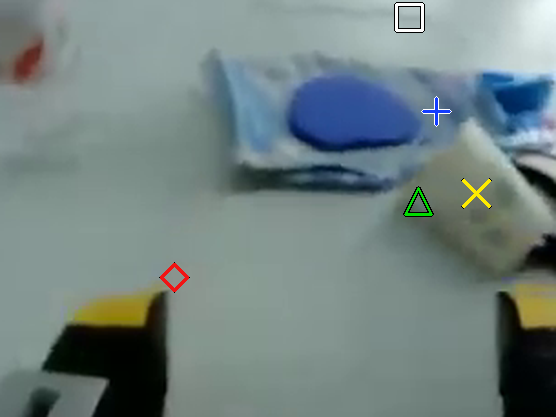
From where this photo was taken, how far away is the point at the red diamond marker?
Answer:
0.19 meters
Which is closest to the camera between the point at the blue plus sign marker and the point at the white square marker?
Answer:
the point at the blue plus sign marker
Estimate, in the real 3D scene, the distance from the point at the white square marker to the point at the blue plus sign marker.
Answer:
0.23 meters
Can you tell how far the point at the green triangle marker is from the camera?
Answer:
0.22 meters
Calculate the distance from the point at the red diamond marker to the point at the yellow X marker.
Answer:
0.17 meters
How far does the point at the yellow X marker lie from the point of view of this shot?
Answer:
0.20 meters
